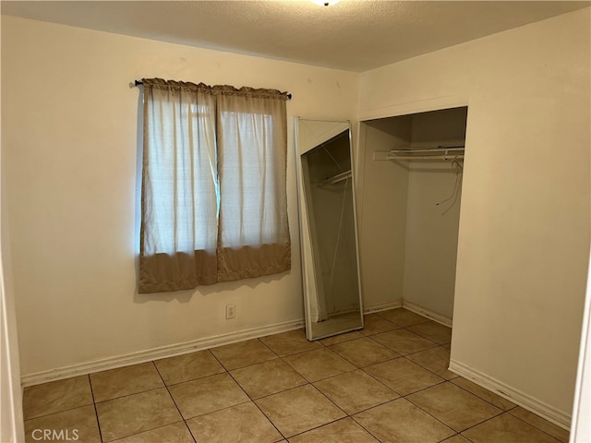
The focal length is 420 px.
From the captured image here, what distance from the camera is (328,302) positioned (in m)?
3.77

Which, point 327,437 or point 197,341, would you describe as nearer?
point 327,437

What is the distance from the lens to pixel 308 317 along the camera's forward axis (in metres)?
3.58

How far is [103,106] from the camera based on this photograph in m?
2.80

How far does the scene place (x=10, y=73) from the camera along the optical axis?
2527 mm

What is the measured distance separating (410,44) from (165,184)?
6.49 feet

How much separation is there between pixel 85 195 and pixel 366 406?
226 centimetres

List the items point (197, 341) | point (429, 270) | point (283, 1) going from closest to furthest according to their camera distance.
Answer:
1. point (283, 1)
2. point (197, 341)
3. point (429, 270)

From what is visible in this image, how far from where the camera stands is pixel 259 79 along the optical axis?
11.0ft

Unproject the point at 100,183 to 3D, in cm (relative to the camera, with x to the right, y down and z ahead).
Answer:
(-131, -26, 285)

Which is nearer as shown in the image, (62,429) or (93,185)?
(62,429)

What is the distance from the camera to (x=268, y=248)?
3.47 meters

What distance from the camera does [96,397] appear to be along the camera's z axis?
265cm

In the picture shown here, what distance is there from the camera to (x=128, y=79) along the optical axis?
2.86 meters

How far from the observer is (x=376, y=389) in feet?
9.25

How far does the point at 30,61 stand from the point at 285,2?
1.61 meters

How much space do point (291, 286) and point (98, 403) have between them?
5.65ft

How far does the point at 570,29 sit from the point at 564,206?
96 centimetres

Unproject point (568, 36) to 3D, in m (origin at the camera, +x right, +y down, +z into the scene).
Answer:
(1.48, -1.01, 2.30)

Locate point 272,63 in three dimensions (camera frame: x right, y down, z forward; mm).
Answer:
(-182, -1274, 3408)

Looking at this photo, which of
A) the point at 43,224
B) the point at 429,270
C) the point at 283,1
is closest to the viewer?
the point at 283,1

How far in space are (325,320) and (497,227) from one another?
1.67m
